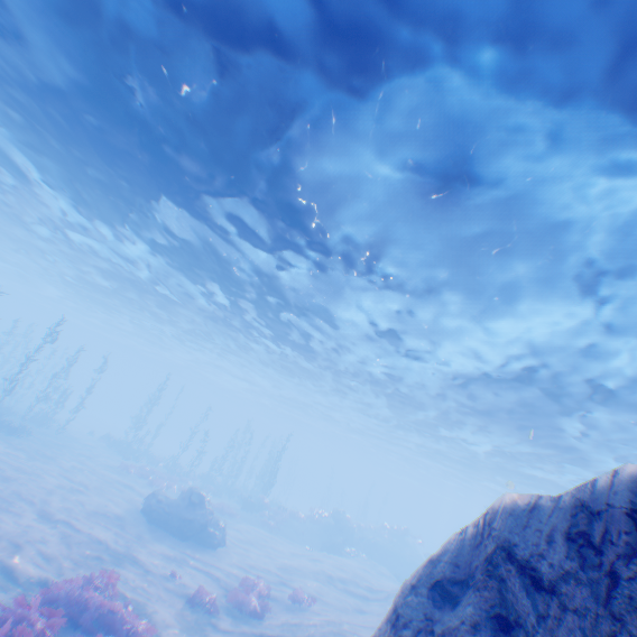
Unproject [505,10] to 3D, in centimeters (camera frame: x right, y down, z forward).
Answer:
(286, -473, 540)

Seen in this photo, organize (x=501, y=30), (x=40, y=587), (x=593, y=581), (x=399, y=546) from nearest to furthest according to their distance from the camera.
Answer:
(x=593, y=581) < (x=501, y=30) < (x=40, y=587) < (x=399, y=546)

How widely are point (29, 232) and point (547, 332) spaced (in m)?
34.1

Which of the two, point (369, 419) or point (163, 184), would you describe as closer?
point (163, 184)

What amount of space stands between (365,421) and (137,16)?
3869 cm

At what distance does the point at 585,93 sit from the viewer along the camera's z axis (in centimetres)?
595

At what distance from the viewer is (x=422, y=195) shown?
9.20m

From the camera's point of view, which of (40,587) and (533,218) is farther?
(40,587)

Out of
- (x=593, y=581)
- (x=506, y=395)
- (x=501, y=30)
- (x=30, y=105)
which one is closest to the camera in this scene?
(x=593, y=581)

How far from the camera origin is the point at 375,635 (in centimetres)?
612

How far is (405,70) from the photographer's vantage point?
22.0 feet

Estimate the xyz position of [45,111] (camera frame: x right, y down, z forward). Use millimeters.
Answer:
(-9668, -7336, 12400)

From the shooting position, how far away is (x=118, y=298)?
3558cm

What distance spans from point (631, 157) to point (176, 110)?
35.1ft

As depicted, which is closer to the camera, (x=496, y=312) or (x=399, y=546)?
(x=496, y=312)

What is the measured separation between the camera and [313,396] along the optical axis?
3995 centimetres

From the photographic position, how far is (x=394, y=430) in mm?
38504

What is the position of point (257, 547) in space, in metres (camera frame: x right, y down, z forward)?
(-4.01, 14.99, 23.93)

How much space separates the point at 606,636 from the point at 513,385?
15609mm

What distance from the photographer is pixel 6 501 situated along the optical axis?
14.3 metres

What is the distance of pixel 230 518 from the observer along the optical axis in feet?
94.9

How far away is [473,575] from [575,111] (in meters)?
7.63

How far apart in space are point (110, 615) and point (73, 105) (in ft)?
49.6
